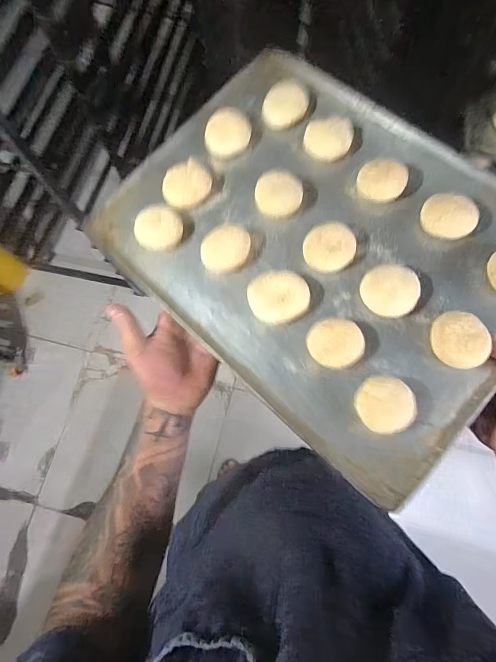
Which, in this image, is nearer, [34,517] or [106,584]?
[106,584]

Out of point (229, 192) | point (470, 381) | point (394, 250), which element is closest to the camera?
point (470, 381)

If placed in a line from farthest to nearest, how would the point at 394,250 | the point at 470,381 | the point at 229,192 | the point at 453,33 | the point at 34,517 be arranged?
the point at 34,517
the point at 453,33
the point at 229,192
the point at 394,250
the point at 470,381

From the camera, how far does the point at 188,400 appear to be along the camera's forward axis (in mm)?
426

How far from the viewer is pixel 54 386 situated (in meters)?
1.61

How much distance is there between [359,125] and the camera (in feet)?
1.46

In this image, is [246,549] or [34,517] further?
[34,517]

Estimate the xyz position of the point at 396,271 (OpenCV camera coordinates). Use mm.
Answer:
(148, -59, 371)

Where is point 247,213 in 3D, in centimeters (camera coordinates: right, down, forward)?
(0.0, -13.6, 42.8)

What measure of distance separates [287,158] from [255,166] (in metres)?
0.04

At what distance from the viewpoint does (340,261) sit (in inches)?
15.23

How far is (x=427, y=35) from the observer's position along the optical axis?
57.1 centimetres

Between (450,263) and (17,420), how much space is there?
5.617 feet

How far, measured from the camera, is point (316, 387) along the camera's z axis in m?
0.36

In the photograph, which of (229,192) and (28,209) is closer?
(229,192)

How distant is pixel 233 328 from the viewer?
398mm

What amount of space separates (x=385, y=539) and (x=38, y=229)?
174.8cm

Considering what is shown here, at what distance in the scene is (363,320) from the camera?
14.88 inches

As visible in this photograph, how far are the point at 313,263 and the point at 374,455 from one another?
19.6cm

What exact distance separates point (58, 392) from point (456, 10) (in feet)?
5.66

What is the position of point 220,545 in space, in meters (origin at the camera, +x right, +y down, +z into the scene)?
(-0.029, 0.225, 0.389)

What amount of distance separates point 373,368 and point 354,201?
189mm

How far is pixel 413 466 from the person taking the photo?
0.33m
